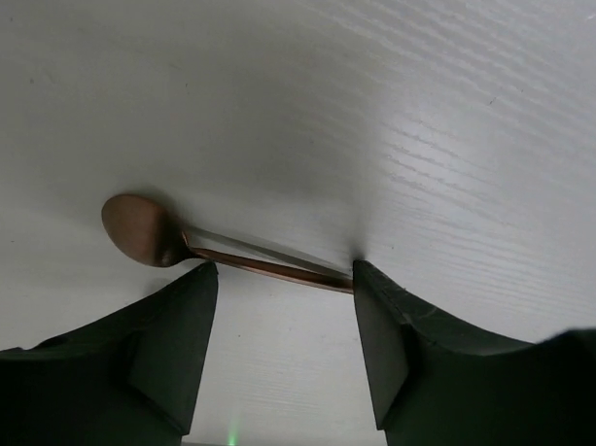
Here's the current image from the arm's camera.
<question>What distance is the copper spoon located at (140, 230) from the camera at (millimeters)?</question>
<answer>124 mm.</answer>
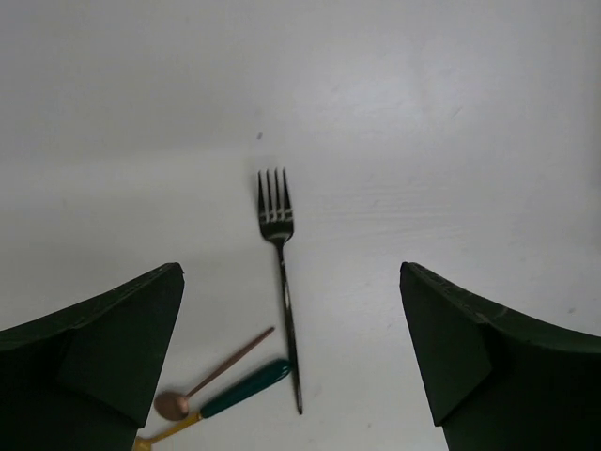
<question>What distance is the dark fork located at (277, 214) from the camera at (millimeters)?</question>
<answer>283 mm.</answer>
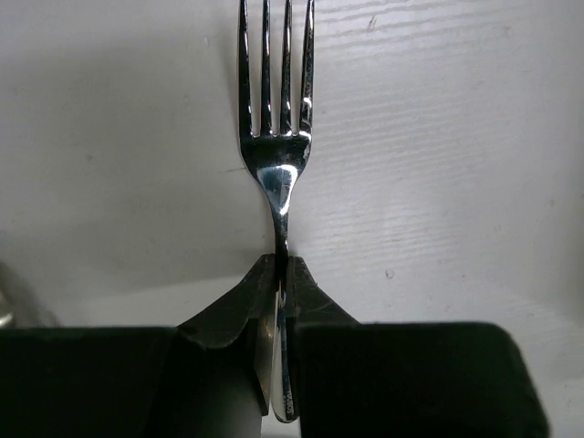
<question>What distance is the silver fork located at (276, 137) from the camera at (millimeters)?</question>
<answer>127 mm.</answer>
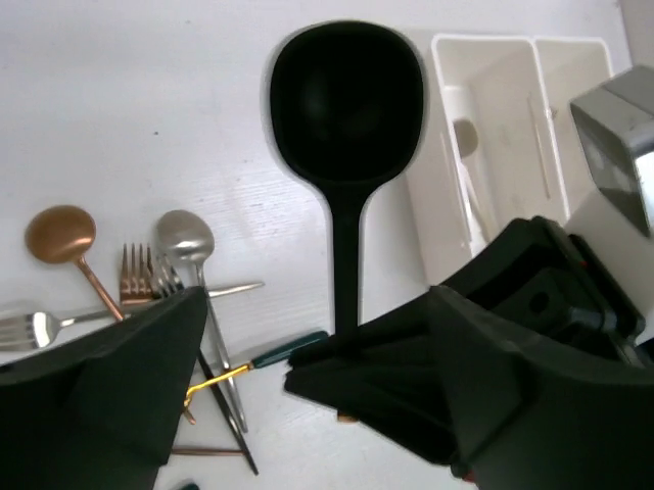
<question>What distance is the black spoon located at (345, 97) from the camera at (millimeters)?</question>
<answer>117 mm.</answer>
